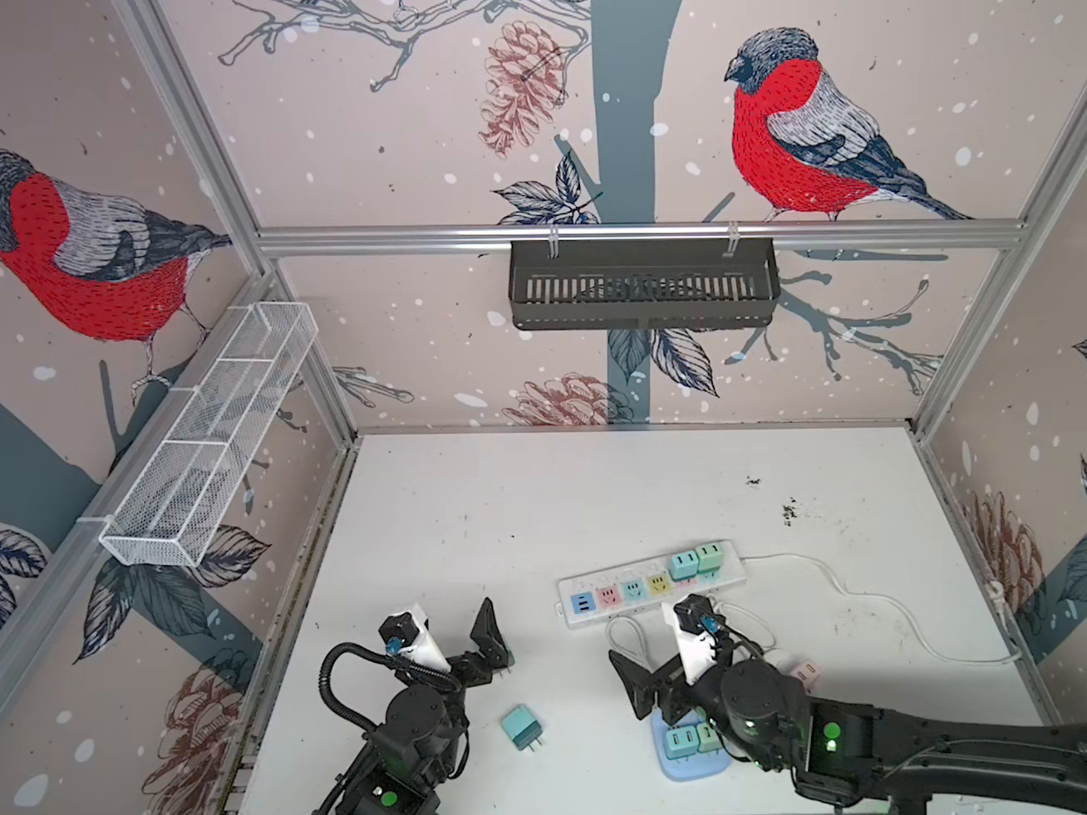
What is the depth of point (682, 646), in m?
0.625
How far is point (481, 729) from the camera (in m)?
0.854
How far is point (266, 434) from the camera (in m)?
0.806
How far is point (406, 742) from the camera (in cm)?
58.8
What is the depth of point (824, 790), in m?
0.546
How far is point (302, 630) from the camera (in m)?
0.966
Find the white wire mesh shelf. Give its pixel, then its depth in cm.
(207, 438), 79.5 cm
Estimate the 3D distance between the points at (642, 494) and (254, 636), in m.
0.692
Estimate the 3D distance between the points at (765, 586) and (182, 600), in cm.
85.5
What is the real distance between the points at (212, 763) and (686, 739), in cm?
67.4
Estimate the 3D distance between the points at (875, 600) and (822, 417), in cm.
43.5
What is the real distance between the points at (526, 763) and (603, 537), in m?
0.385
